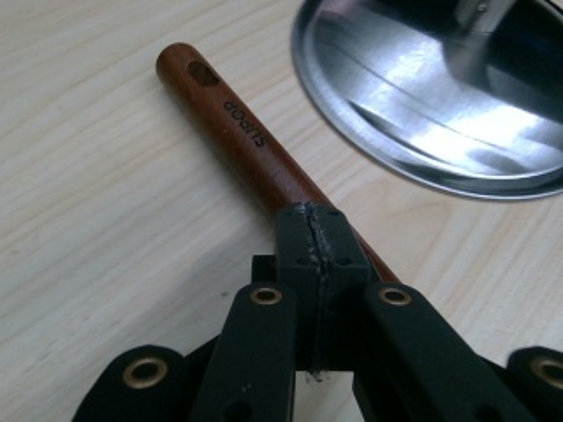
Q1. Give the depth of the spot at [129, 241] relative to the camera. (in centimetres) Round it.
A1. 12 centimetres or so.

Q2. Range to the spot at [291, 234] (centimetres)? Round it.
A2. It's about 9 centimetres away.

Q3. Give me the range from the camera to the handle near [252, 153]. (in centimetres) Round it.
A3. Close to 11 centimetres.

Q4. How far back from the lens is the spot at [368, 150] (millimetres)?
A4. 148 millimetres or so.

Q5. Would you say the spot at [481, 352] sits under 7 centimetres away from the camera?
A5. No

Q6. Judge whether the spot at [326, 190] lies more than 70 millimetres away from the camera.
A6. Yes

